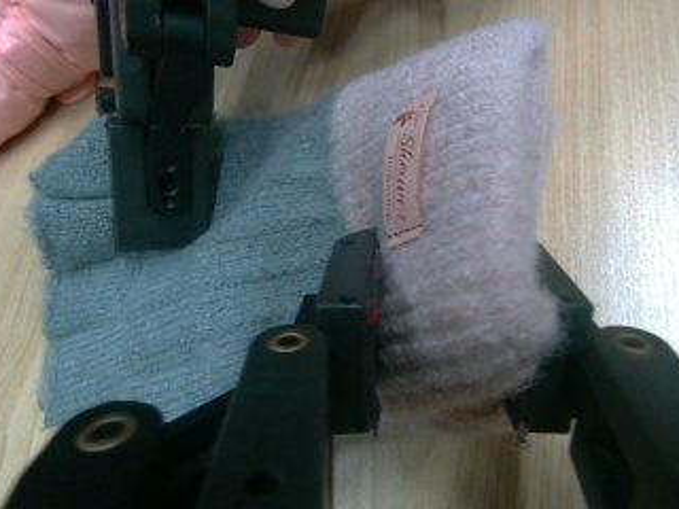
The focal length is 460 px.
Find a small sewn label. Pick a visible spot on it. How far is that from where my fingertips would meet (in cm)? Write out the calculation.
Where the fingertips would meet: pixel (429, 285), depth ≈ 11.4 cm
Small sewn label: pixel (404, 149), depth ≈ 9.4 cm
Forward = object depth - fingertip depth = 9.4 - 11.4 = -2.0 cm
Right of the fingertips ≈ -0.7 cm
Down from the fingertips ≈ -2.9 cm
Distance = √(forward² + right² + down²) = √((-2.0)² + (-0.7)² + (-2.9)²) = 3.6 cm
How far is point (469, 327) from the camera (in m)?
0.078
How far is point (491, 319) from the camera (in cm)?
7.6
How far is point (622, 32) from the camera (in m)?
0.141
